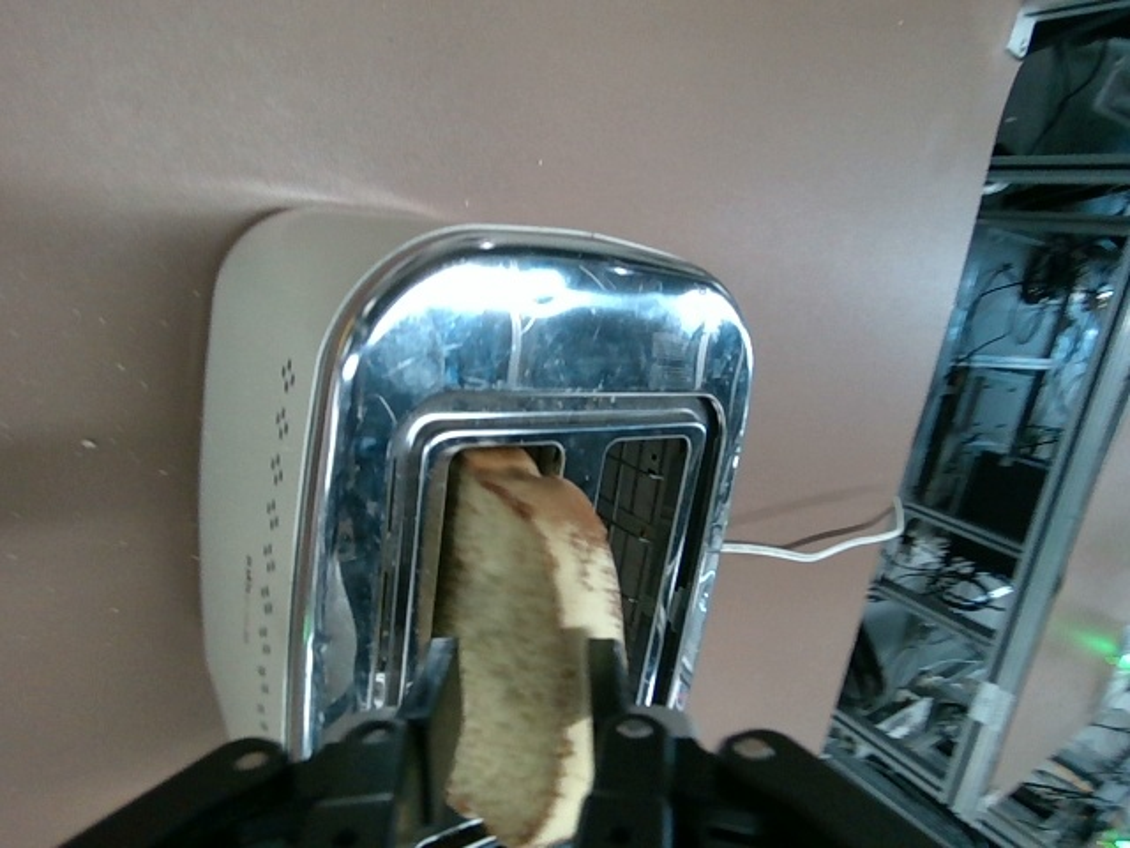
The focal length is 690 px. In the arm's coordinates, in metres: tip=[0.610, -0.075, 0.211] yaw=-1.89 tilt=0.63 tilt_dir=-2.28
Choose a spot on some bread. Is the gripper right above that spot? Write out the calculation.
Bread: pixel (525, 654)
Where the gripper would land: (484, 633)
Error right in the image: about 0.006 m
Error up in the image: about -0.003 m
Image right, in the arm's axes = (cos(yaw), sin(yaw)) = (cos(-1.89), sin(-1.89)) = (-0.314, -0.949)
Image up, in the arm's axes = (-sin(yaw), cos(yaw)) = (0.949, -0.314)
Move = error right * image right + error up * image up = 0.006 * (-0.314, -0.949) + (-0.003) * (0.949, -0.314) = (-0.005, -0.005) m
Goal = tip + move = (0.610, -0.075) + (-0.005, -0.005) = (0.605, -0.080) m
Length of the move = sqrt((-0.005)^2 + (-0.005)^2) = 0.007 m
Lined up (within 0.02 m)? 0.007 < 0.02, so yes
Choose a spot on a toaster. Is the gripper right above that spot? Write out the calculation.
Toaster: pixel (265, 532)
Where the gripper would land: (484, 633)
Error right in the image: about -0.041 m
Error up in the image: about 0.018 m
Image right, in the arm's axes = (cos(yaw), sin(yaw)) = (cos(-1.89), sin(-1.89)) = (-0.314, -0.949)
Image up, in the arm's axes = (-sin(yaw), cos(yaw)) = (0.949, -0.314)
Move = error right * image right + error up * image up = -0.041 * (-0.314, -0.949) + 0.018 * (0.949, -0.314) = (0.030, 0.033) m
Goal = tip + move = (0.610, -0.075) + (0.030, 0.033) = (0.640, -0.042) m
Length of the move = sqrt(0.030^2 + 0.033^2) = 0.045 m
Lined up (within 0.02 m)? 0.045 >= 0.02, so no
